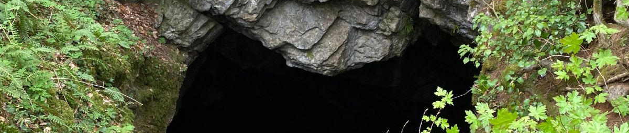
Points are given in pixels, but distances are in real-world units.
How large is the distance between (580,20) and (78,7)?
6.27 m

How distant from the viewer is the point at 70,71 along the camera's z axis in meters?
5.32

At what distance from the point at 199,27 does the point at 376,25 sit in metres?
3.44

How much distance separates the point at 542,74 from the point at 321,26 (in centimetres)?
602

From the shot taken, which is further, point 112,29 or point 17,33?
point 112,29

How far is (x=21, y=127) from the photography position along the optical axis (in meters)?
4.33

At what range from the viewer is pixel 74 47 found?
548 centimetres

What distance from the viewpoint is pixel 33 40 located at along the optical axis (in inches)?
218

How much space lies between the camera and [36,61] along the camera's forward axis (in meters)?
4.99

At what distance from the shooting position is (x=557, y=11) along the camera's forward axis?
528 cm

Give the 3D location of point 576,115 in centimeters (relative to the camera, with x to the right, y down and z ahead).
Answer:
(120, 23, 233)

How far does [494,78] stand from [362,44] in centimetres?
492

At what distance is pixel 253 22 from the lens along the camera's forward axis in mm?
10036

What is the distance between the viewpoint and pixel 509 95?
5.50 meters

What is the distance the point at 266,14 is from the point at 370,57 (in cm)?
233

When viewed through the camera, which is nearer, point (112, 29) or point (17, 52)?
point (17, 52)

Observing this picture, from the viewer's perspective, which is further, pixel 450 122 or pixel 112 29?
pixel 450 122

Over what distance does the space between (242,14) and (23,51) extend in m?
5.17

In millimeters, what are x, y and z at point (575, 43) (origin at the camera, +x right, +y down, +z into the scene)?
(1244, -107, 2420)

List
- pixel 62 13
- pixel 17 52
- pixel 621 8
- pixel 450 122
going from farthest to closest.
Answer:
pixel 450 122 > pixel 62 13 > pixel 17 52 > pixel 621 8

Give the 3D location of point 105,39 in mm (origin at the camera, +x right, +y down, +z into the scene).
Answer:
(-2515, -319, 6479)

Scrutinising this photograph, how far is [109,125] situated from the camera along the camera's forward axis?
17.4 ft

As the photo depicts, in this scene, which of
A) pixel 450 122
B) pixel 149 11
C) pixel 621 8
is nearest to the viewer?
pixel 621 8
